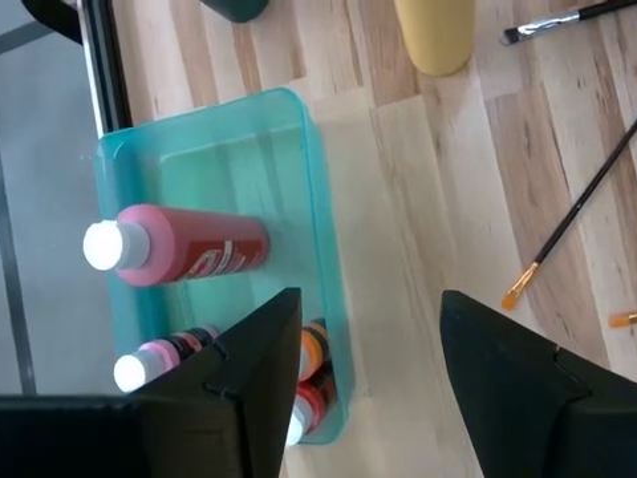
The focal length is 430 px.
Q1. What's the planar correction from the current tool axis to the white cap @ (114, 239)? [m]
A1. 0.128m left, 0.021m down

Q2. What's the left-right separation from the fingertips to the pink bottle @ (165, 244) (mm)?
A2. 109mm left

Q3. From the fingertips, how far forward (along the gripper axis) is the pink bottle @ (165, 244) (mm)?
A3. around 138mm

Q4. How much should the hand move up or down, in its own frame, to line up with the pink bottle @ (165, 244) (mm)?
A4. 31mm down

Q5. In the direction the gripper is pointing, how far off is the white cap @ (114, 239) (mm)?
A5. around 119mm

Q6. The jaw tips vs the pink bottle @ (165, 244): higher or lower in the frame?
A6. lower

